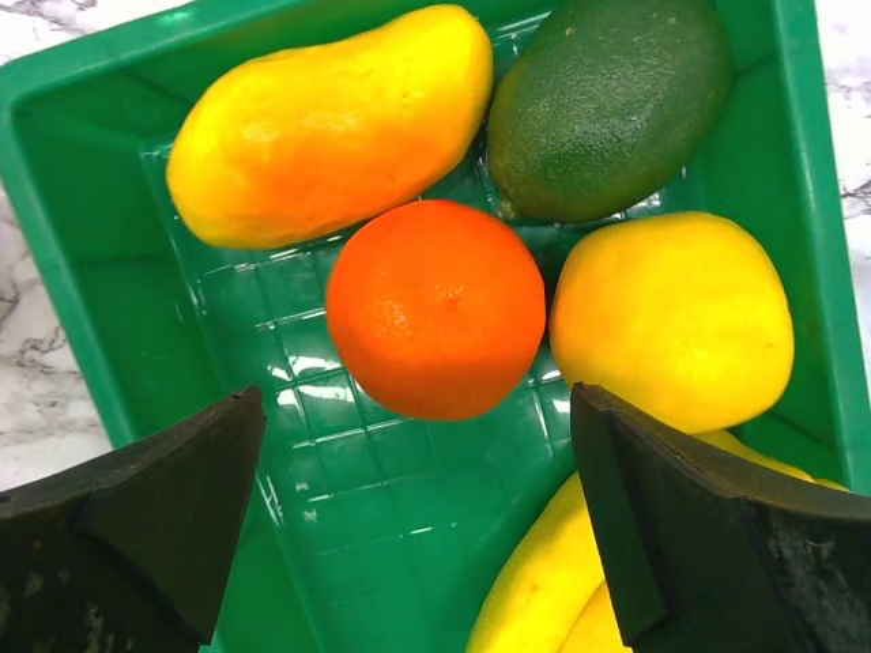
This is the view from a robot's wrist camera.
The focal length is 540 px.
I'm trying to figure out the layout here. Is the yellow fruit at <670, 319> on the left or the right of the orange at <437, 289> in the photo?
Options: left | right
right
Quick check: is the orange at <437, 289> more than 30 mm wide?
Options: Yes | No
Yes
